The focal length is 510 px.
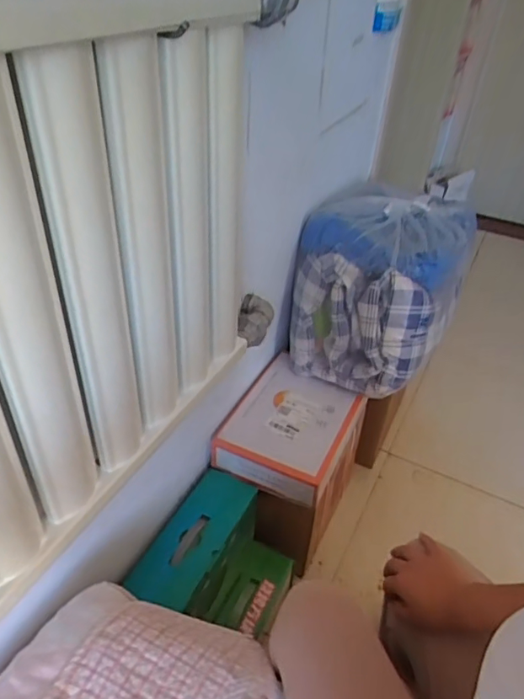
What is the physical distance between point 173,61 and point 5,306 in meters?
0.287

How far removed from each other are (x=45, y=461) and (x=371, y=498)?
95.3 cm

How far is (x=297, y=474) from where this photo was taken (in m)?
0.949

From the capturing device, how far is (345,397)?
3.598ft

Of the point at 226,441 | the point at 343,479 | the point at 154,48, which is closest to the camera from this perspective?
the point at 154,48

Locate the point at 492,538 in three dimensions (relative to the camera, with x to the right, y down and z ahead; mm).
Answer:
(557, 457, 1243)

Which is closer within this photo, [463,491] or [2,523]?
[2,523]

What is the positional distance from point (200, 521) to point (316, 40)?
2.715ft

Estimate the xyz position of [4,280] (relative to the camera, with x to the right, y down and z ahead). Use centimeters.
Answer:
(-20.5, -5.5, 40.9)

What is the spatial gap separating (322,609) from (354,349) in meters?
0.559

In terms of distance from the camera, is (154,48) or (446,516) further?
(446,516)

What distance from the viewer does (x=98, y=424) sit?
23.33 inches

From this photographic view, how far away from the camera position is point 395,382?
1.054 metres

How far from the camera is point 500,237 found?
8.122 feet

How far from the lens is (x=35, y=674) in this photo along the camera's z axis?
0.582 metres

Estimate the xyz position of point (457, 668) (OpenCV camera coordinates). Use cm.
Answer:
(21.7, 35.5, 57.3)

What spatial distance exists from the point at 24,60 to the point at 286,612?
60.8 centimetres

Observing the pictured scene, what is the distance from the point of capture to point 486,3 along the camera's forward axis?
2113mm

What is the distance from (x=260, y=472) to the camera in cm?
97.2

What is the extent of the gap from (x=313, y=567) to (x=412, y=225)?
793mm

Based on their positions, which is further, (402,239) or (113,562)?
(402,239)

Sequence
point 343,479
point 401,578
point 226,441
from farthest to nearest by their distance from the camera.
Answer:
point 343,479 > point 226,441 > point 401,578

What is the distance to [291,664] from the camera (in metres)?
0.562
